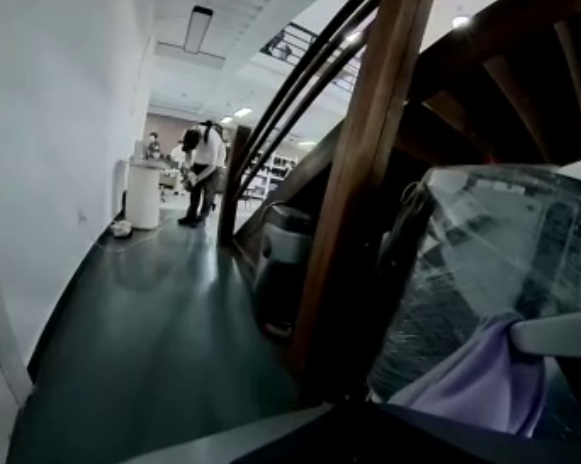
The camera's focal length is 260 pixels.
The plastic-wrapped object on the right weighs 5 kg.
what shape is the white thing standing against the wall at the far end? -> It's roughly cylindrical.
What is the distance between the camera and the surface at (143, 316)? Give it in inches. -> Roughly 53.8 in.
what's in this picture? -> A dark green corridor floor runs beside a wooden staircase towards a person bending over in a bright room, with a plastic-wrapped object and a purple cloth close by on the right.
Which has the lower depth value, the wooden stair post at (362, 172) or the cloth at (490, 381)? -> The cloth.
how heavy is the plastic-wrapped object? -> It weighs 5 kg.
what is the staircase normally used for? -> It's for walking up and down between floors.
